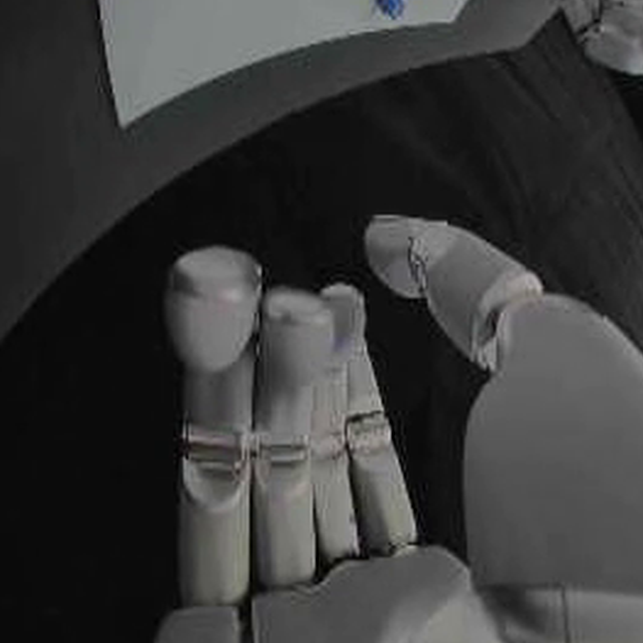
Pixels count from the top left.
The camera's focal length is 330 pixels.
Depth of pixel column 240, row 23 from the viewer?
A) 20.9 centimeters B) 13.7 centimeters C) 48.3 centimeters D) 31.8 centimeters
A
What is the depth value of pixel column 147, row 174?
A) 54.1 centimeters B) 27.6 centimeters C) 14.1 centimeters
B
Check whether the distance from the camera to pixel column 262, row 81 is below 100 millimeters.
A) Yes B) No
B
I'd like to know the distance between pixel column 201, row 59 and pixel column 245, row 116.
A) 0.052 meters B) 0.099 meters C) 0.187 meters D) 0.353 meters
B
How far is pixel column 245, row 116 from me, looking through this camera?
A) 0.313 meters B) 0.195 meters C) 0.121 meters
A
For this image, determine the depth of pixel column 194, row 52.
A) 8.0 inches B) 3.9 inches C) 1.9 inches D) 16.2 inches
A
